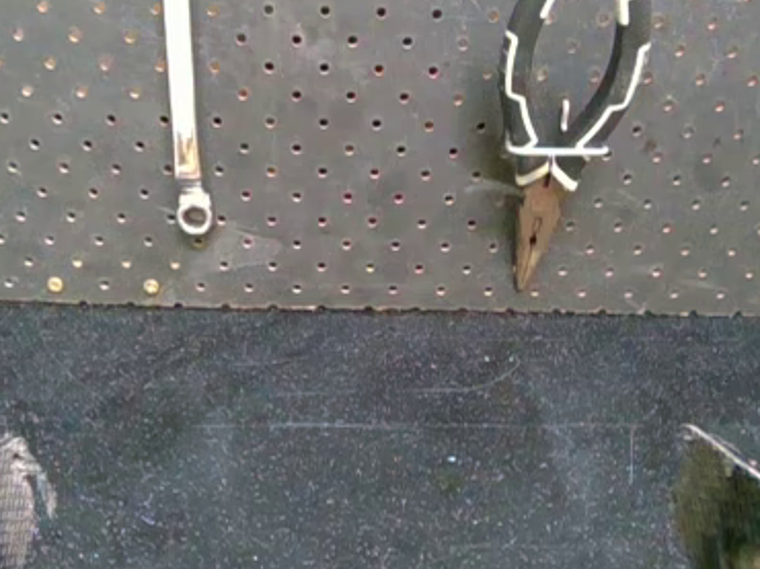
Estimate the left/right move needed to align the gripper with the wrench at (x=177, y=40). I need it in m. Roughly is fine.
0.09 meters to the left
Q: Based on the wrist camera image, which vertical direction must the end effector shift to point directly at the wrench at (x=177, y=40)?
Up
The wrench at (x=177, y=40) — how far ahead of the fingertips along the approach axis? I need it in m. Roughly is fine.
About 0.24 meters
